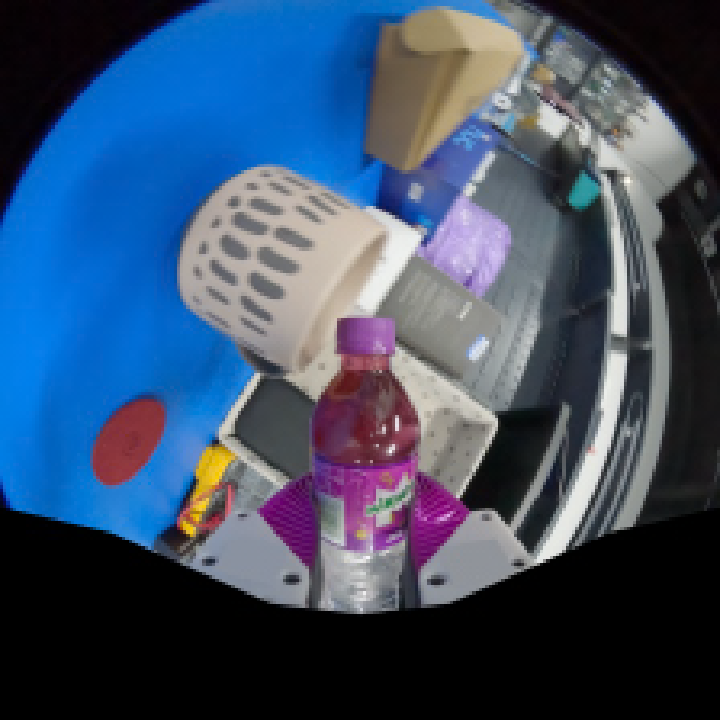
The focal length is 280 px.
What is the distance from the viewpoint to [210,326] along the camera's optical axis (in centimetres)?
19.9

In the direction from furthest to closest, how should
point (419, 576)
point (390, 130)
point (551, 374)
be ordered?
point (551, 374) → point (390, 130) → point (419, 576)

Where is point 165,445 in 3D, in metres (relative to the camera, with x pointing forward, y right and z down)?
(0.212, -0.188, 0.083)

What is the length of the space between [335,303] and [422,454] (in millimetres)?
342

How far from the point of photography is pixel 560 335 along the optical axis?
29.72 inches

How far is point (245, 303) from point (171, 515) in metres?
0.402

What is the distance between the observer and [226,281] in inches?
4.20

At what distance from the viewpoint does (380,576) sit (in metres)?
0.113

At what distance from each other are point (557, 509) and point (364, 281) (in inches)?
24.68

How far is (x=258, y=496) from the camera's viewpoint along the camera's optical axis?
0.414 meters

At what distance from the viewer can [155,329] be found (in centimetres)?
13.6

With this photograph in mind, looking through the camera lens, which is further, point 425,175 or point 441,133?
point 425,175

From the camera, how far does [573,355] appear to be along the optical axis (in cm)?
70.0

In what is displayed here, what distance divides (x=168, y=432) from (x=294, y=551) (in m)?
0.206

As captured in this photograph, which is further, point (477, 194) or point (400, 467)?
point (477, 194)

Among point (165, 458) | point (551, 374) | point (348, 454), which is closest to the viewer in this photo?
point (348, 454)

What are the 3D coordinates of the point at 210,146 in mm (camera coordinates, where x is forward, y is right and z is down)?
(86, -70, -99)

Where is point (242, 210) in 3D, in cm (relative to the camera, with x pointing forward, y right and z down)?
(9.9, -5.0, -6.2)

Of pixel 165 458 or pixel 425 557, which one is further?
pixel 165 458

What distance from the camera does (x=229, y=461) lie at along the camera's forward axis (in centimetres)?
32.9

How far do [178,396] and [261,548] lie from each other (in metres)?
0.180

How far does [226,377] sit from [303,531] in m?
0.237

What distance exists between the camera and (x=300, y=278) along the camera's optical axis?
10.2 cm
